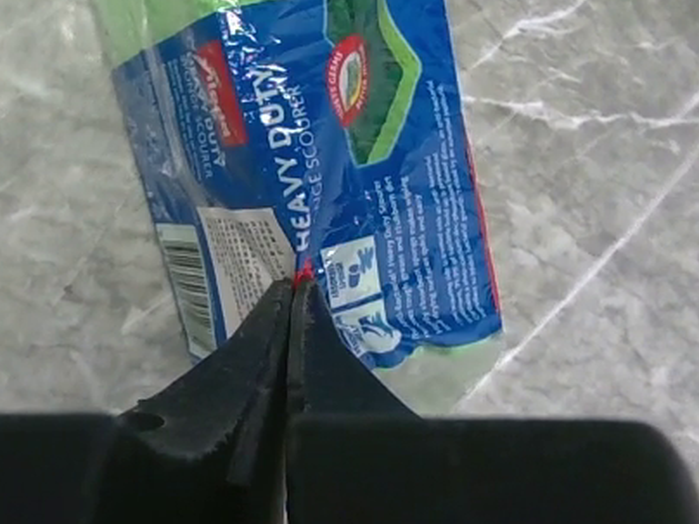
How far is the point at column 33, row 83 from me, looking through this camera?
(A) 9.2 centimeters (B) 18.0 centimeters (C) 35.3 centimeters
B
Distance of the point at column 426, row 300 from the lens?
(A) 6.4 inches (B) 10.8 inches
A
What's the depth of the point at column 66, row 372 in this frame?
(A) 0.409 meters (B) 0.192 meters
B
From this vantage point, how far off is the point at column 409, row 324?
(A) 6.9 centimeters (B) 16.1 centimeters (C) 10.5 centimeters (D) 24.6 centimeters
B
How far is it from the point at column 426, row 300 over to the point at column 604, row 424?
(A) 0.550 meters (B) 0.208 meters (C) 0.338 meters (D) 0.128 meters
D
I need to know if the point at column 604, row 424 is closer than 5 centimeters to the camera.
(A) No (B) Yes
B
